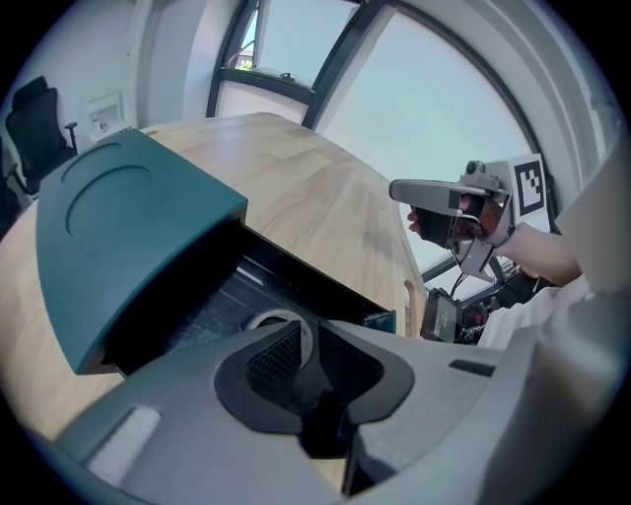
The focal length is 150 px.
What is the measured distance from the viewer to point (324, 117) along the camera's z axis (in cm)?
82.8

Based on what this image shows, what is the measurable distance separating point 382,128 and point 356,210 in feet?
3.037

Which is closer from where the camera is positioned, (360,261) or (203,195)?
(203,195)

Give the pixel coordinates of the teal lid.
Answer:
(117, 217)

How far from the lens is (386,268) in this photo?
0.819 feet

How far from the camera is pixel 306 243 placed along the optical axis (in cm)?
20.1

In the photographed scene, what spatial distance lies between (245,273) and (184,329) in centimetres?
7.6

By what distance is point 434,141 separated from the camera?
69.6 cm

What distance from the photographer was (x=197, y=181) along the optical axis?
9.5 centimetres

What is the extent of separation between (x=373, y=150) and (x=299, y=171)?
2.980 ft

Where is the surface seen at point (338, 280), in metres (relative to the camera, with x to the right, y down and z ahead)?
(0.032, 0.040, 0.189)

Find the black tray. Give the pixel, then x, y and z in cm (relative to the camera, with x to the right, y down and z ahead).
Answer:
(222, 286), at (-8.7, 3.5, 12.6)

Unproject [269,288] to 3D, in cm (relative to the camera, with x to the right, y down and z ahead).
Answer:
(-4.6, 3.9, 14.6)

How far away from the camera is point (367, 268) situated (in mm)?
226

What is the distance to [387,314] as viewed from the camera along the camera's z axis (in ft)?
0.436

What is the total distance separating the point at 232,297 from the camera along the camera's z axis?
0.126 metres

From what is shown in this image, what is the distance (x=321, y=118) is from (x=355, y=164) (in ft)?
1.998

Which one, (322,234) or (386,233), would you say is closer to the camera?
(322,234)

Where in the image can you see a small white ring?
(258, 319)

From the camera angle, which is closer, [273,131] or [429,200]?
[429,200]
